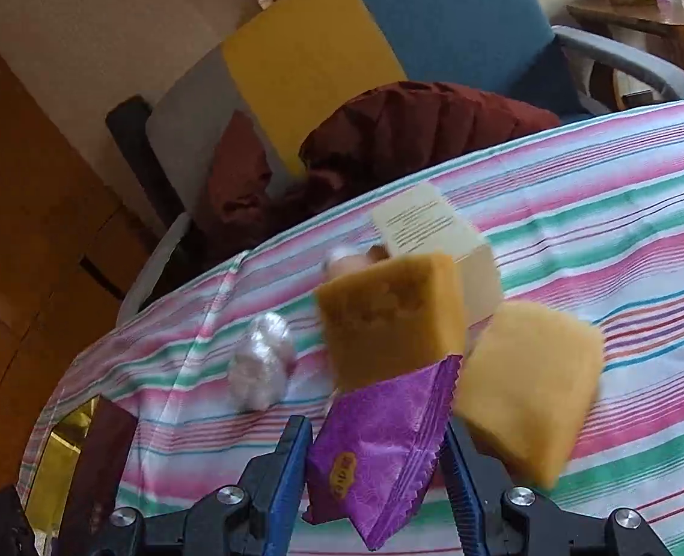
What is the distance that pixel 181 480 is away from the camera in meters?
0.239

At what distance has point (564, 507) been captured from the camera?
0.110 m

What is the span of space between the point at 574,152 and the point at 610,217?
98 millimetres

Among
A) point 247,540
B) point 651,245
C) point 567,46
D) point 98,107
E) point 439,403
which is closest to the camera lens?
point 247,540

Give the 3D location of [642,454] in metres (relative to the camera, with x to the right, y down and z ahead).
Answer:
(0.127, 0.071, 0.104)

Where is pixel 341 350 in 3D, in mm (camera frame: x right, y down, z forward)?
(-1, 36, 179)

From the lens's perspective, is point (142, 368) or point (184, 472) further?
point (142, 368)

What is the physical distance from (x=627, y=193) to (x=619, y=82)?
110.1 centimetres

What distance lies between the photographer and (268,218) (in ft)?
2.246

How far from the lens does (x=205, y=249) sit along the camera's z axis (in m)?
1.166

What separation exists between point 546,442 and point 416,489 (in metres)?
0.067

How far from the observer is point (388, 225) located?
0.237 m

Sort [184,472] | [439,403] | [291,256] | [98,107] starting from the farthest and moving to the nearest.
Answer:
1. [98,107]
2. [291,256]
3. [184,472]
4. [439,403]

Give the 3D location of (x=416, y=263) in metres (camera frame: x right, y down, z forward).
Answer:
(0.031, -0.006, 0.155)

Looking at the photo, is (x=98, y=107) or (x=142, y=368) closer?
(x=142, y=368)

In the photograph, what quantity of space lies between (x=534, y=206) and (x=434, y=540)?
0.773 feet

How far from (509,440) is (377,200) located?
29.4cm

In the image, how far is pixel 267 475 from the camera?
0.275ft

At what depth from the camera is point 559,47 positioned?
61.1cm

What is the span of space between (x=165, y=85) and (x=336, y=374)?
1.325 meters

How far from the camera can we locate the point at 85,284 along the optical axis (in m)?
1.149

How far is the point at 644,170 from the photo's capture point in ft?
0.691

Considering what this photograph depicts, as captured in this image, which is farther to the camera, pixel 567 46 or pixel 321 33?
pixel 321 33
